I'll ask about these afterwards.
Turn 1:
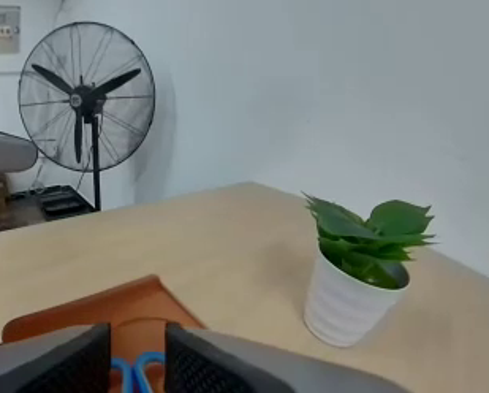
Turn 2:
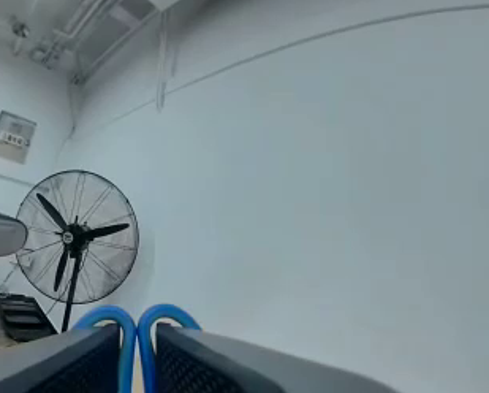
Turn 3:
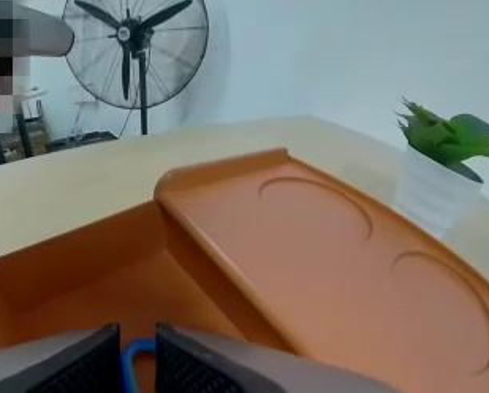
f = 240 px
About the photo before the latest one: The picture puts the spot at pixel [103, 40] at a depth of 196cm.
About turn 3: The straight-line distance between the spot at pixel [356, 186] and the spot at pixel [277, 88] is 67cm.
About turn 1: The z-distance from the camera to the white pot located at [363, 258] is 23cm.
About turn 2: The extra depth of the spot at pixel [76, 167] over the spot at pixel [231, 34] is 58cm.
